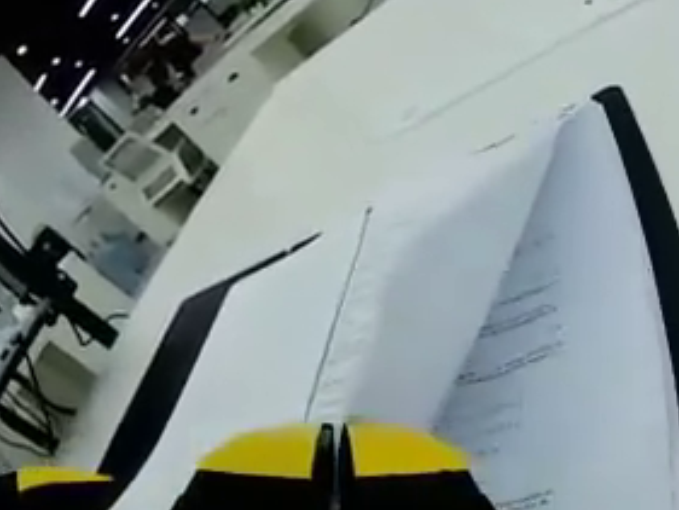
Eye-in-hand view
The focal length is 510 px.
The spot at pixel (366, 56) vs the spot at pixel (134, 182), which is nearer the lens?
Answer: The spot at pixel (366, 56)
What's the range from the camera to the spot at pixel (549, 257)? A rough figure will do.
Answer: Approximately 23 cm
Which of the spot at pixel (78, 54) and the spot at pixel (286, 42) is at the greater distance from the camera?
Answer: The spot at pixel (78, 54)
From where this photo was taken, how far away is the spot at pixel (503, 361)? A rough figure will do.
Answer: Approximately 21 cm
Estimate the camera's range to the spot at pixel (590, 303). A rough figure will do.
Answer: Approximately 19 cm
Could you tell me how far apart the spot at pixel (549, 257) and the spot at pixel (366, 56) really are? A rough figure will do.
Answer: Approximately 61 cm
